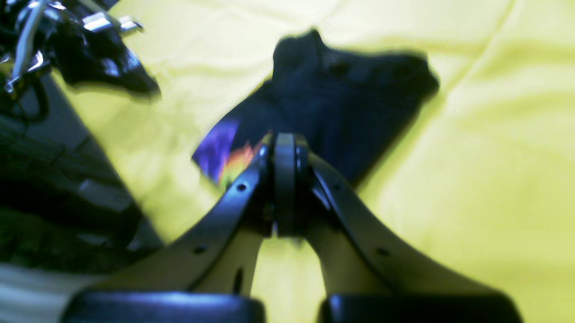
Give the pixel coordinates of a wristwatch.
I don't see the wristwatch anywhere in the frame.
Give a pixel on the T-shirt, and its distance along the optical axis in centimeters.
column 346, row 107, 28.3 centimeters
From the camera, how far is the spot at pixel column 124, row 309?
Roughly 3.6 centimeters.
